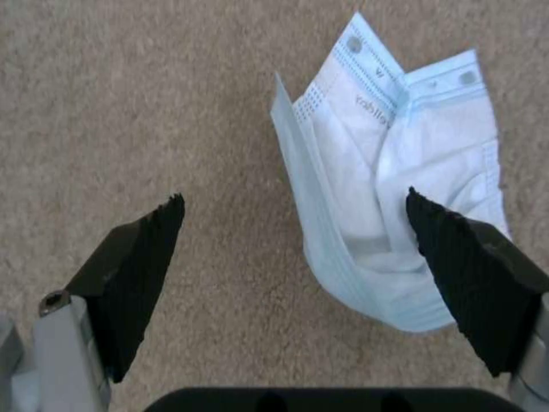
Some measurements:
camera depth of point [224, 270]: 14.6 cm
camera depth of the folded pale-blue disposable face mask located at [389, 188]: 13.1 cm
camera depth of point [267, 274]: 14.4 cm
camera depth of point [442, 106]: 13.8 cm
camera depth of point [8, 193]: 15.6 cm
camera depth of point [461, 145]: 13.6 cm
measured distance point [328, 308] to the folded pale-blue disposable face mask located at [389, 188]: 5.4 cm
